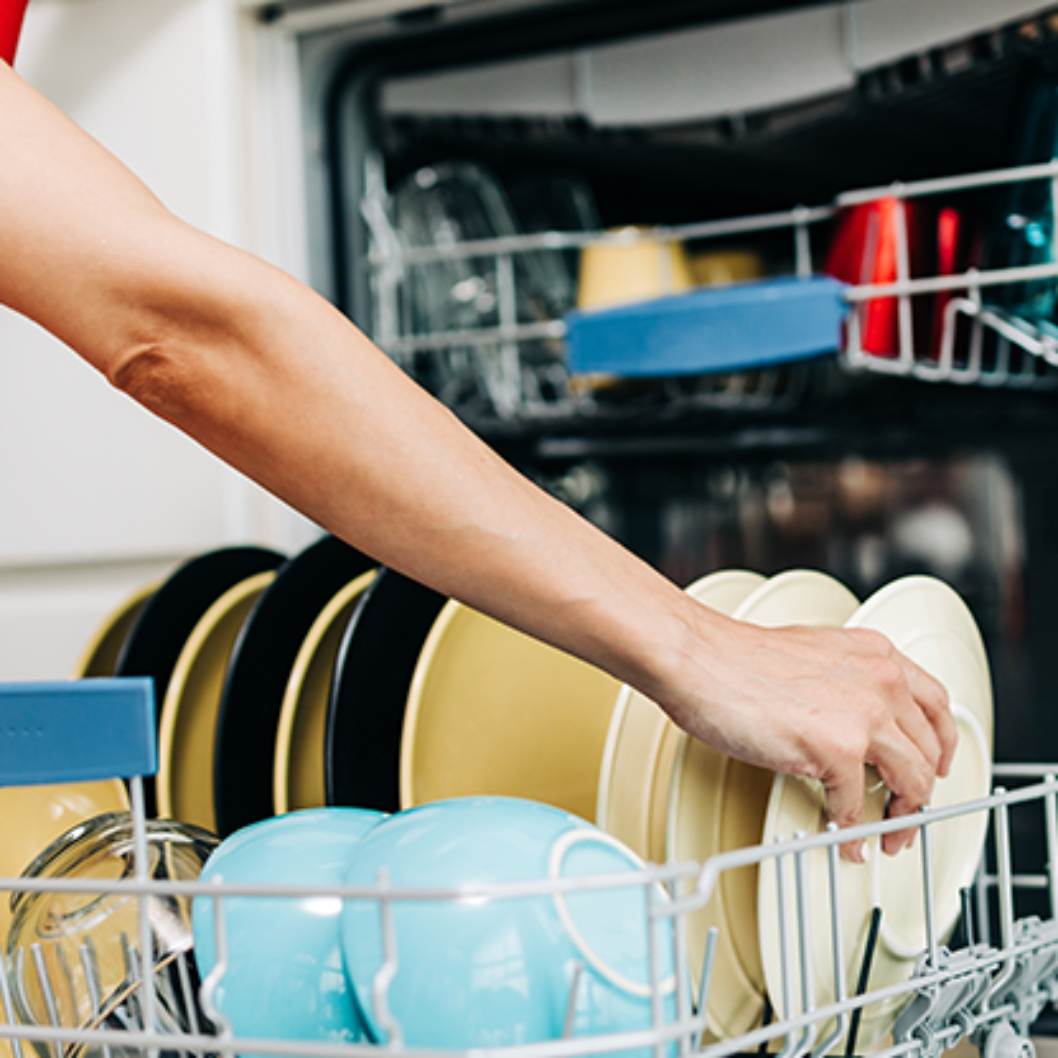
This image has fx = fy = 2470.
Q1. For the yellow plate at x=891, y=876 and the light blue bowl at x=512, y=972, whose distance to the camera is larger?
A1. That's the yellow plate.

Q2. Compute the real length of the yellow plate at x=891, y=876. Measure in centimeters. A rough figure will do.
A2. Looks like 24 centimeters.

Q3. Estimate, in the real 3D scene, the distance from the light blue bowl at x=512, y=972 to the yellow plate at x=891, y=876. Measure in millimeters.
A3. My estimate is 338 millimeters.

